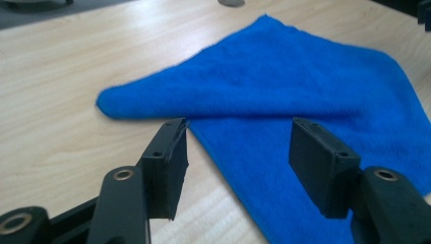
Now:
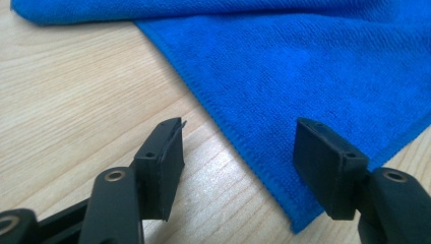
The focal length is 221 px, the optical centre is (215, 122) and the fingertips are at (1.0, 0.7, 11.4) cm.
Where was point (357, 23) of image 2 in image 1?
[344, 133]
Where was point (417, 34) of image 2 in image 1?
[386, 143]
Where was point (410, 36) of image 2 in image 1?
[382, 144]
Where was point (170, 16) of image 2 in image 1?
[209, 117]
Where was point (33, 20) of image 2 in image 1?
[108, 114]
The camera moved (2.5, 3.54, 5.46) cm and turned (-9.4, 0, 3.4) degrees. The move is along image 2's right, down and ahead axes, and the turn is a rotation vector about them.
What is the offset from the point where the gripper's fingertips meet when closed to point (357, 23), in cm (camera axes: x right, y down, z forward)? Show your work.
In image 1: (344, 133)
Lens distortion: small
With the camera's turn undone = (344, 133) rotated by (9.4, 0, -3.4) degrees = (344, 89)
Shift in y = 89 - 23 = 66 px
Pixels from centre = 89 - 122 = -33 px
Depth = (focal length * move down - pixels from centre * move ahead) / shift = (221 * 3.54 - (-33) * 5.46) / 66 = (782.34 - (-180.18)) / 66 = 962.52 / 66 = 14.6 cm
Right of the camera = (x - centre x) * depth / focal length = (357 - 215) * 14.6 / 221 = 9.4 cm
Down from the camera = (y - centre y) * depth / focal length = (23 - 122) * 14.6 / 221 = -6.5 cm
From the fingertips = (right, down, depth) - fingertips = (9.4, -6.5, 14.6) - (1.0, 0.7, 11.4) = (8.4, -7.2, 3.2) cm
Would the fingertips close on that exact spot? no
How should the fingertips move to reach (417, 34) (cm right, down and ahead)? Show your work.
In image 1: (386, 143)
Lens distortion: small
With the camera's turn undone = (386, 143) rotated by (9.4, 0, -3.4) degrees = (386, 96)
Shift in y = 96 - 34 = 62 px
Pixels from centre = 96 - 122 = -26 px
Depth = (focal length * move down - pixels from centre * move ahead) / shift = (221 * 3.54 - (-26) * 5.46) / 62 = (782.34 - (-141.96)) / 62 = 924.3 / 62 = 14.9 cm
Right of the camera = (x - centre x) * depth / focal length = (417 - 215) * 14.9 / 221 = 13.6 cm
Down from the camera = (y - centre y) * depth / focal length = (34 - 122) * 14.9 / 221 = -5.9 cm
From the fingertips = (right, down, depth) - fingertips = (13.6, -5.9, 14.9) - (1.0, 0.7, 11.4) = (12.6, -6.6, 3.5) cm
Would the fingertips close on that exact spot? no
